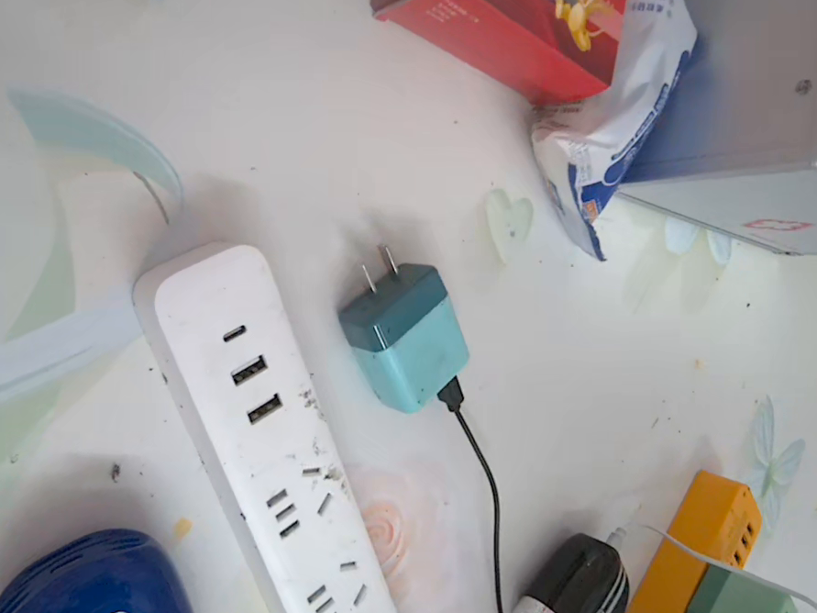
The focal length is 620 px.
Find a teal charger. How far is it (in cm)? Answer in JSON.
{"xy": [401, 327], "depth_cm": 24.0}
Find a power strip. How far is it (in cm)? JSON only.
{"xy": [211, 307], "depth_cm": 19.8}
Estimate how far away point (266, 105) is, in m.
0.229
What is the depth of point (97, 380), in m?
0.203
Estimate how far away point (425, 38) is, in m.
0.264
